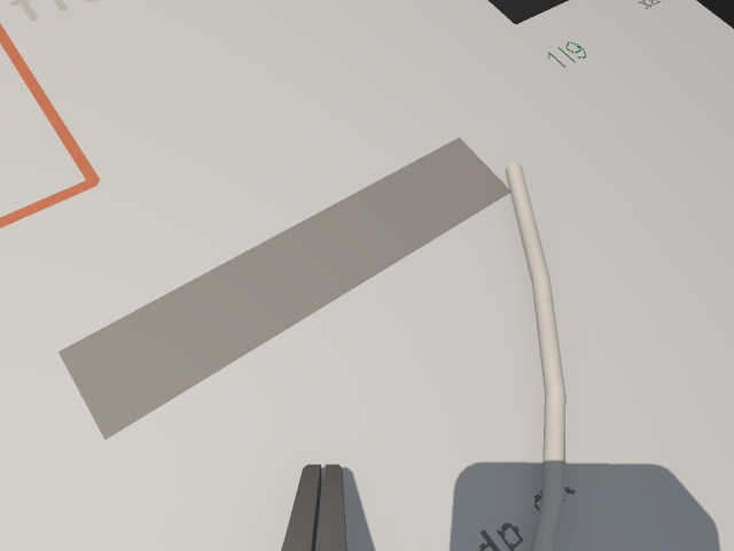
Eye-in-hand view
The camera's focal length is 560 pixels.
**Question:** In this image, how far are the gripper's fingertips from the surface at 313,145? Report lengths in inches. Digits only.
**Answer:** 3.9

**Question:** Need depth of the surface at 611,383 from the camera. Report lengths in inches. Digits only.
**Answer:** 6.0

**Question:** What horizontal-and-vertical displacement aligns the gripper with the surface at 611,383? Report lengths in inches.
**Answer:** 3.0 to the right / 0.1 up

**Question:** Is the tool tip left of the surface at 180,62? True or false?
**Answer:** false

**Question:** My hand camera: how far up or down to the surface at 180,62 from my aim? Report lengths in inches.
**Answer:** 3.0 up

